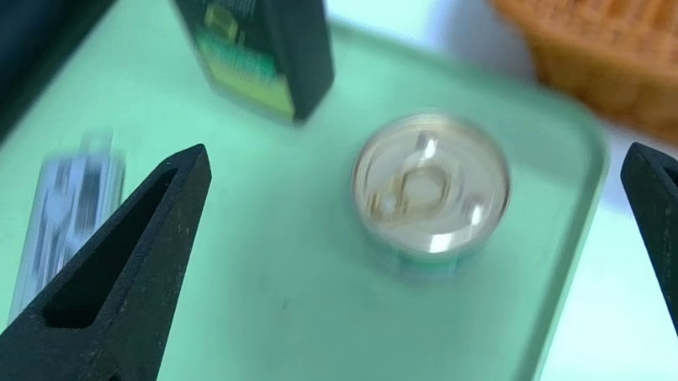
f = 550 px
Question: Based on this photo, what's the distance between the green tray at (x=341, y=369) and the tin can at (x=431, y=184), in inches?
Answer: 3.4

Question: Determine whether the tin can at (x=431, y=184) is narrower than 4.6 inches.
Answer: Yes.

